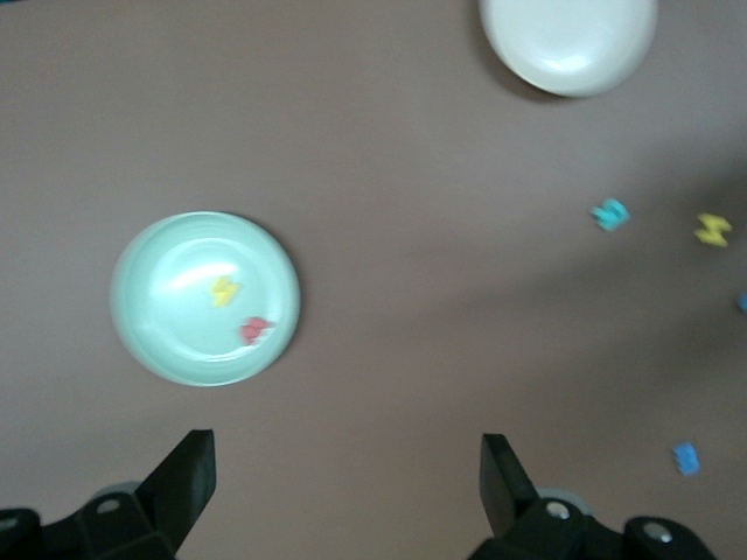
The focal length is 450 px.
- alignment move for the plate at pixel column 206, row 294, in cm? Use a full sentence.
- Pointing the fingers straight at the plate at pixel column 206, row 294 calls for a shift of 19.0cm to the left and 1.9cm up.
- Determine the axial distance between the fingertips and the plate at pixel column 206, row 294. (Unit: cm) Use a full sentence.
- Counting only the direction the gripper points, the plate at pixel column 206, row 294 is ahead of the jaw tips by 36.5cm.
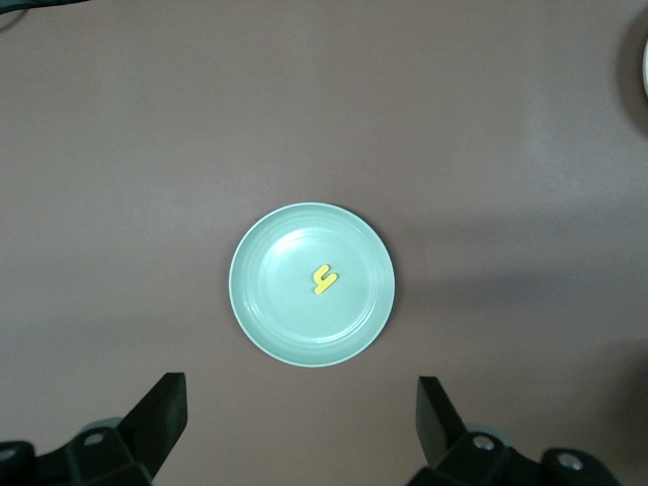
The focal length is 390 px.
- Determine the axial distance between the fingertips and the plate at pixel column 314, row 288. (Unit: cm) Use a full sentence.
- Counting only the direction the gripper points, the plate at pixel column 314, row 288 is ahead of the jaw tips by 32.4cm.
